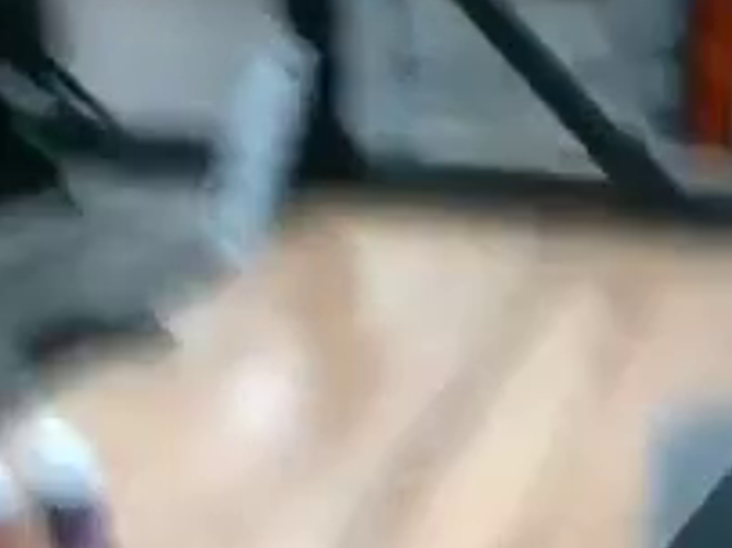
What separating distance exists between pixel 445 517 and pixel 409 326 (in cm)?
17.7

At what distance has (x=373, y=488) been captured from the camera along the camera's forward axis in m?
0.46

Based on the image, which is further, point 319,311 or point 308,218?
point 308,218

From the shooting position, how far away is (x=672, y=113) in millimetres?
2677

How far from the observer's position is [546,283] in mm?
657

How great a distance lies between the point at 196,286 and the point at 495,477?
25.8 cm

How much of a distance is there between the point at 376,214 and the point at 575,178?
129 mm

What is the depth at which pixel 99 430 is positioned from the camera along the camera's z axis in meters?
0.52

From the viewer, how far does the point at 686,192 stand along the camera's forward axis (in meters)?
0.72

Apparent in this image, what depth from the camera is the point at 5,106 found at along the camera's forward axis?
2.899 feet

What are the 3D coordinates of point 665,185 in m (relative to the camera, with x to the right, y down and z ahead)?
(0.187, -0.056, 0.725)

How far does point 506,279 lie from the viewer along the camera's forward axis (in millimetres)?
659

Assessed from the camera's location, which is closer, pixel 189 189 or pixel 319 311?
pixel 319 311

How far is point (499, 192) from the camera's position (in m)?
0.77

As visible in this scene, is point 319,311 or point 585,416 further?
point 319,311

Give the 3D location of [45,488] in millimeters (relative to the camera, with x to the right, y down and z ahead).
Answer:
(-100, 70, 420)

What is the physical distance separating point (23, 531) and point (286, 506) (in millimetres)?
85

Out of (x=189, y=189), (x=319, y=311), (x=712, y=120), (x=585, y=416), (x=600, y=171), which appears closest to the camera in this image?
(x=585, y=416)

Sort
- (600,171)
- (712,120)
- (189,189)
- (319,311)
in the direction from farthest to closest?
1. (712,120)
2. (189,189)
3. (600,171)
4. (319,311)

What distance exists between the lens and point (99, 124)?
0.89 meters

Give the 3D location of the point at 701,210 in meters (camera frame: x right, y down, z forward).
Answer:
(0.209, -0.040, 0.720)

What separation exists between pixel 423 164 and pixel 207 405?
1.051ft

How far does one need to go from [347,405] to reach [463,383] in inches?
2.12
